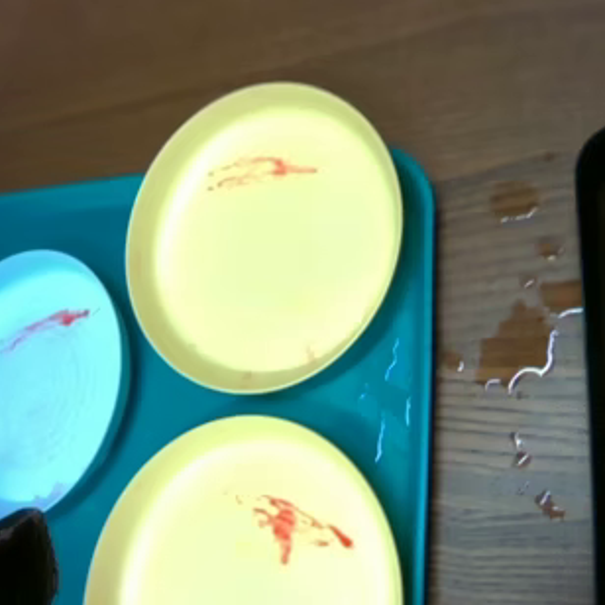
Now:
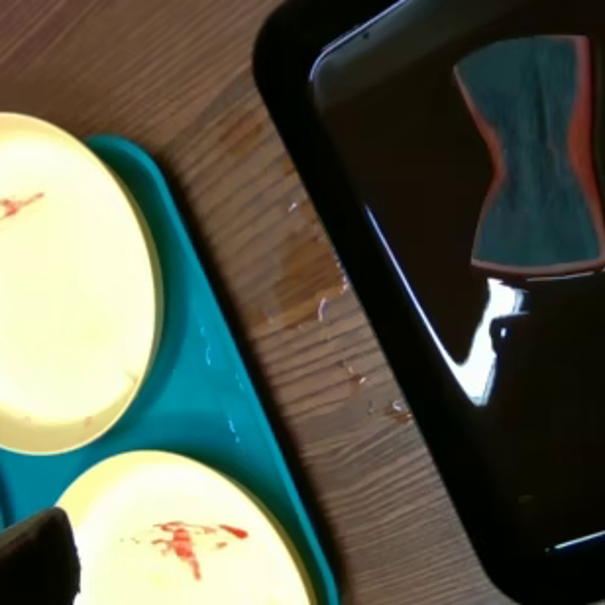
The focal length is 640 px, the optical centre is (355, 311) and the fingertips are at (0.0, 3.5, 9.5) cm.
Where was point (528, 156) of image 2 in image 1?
out of view
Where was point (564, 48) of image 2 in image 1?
out of view
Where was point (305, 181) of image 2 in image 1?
[583, 269]
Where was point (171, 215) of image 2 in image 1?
[426, 241]
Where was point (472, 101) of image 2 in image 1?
out of view
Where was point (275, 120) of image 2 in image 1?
[579, 208]
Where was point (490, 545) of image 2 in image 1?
out of view
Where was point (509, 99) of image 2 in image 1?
out of view
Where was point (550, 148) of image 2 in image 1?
out of view
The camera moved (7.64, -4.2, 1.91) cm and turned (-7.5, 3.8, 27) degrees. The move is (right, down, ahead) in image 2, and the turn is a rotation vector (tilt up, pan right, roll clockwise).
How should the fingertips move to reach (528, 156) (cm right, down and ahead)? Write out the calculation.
Same point in image 1: out of view, so can't triangulate
Estimated depth: about 24.5 cm
Right of the camera = (x - centre x) * depth / focal length = (528 - 355) * 24.5 / 640 = 6.6 cm
Down from the camera = (y - centre y) * depth / focal length = (156 - 311) * 24.5 / 640 = -5.9 cm
From the fingertips = (right, down, depth) - fingertips = (6.6, -5.9, 24.5) - (0.0, 3.5, 9.5) = (6.6, -9.4, 15.0) cm
Is that point where the fingertips would close? no
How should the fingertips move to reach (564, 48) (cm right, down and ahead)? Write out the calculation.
Same point in image 1: out of view, so can't triangulate
Estimated depth: about 23.9 cm
Right of the camera = (x - centre x) * depth / focal length = (564 - 355) * 23.9 / 640 = 7.8 cm
Down from the camera = (y - centre y) * depth / focal length = (48 - 311) * 23.9 / 640 = -9.8 cm
From the fingertips = (right, down, depth) - fingertips = (7.8, -9.8, 23.9) - (0.0, 3.5, 9.5) = (7.8, -13.3, 14.4) cm
Is that point where the fingertips would close? no
